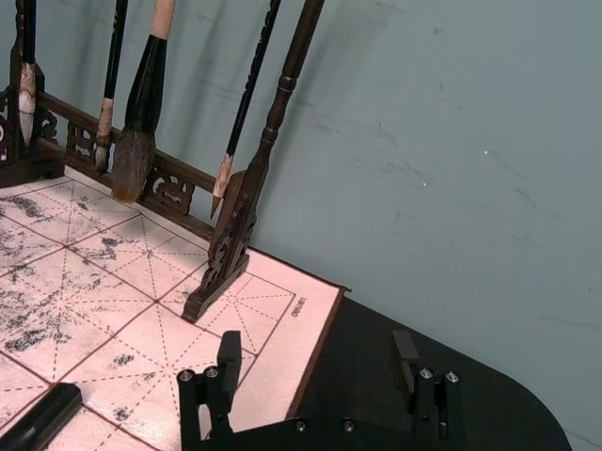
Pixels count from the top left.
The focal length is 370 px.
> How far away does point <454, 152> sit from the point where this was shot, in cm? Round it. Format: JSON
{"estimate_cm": 36}
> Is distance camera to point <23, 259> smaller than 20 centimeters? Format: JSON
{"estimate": false}
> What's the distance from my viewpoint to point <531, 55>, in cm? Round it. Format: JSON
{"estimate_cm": 32}
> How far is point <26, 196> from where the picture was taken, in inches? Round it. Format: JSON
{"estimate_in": 15}
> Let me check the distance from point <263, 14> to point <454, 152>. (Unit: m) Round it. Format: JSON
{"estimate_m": 0.23}
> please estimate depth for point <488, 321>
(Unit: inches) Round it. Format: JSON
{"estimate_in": 16}
